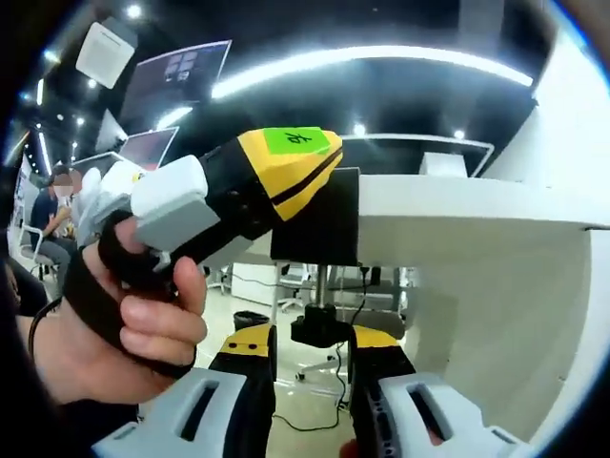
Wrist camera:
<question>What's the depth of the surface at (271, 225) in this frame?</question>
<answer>About 4.1 in.</answer>
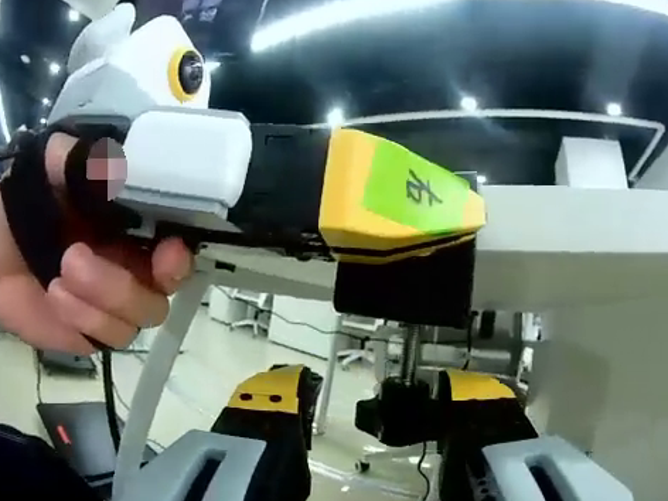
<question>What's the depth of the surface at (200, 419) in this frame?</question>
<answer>About 45.2 in.</answer>
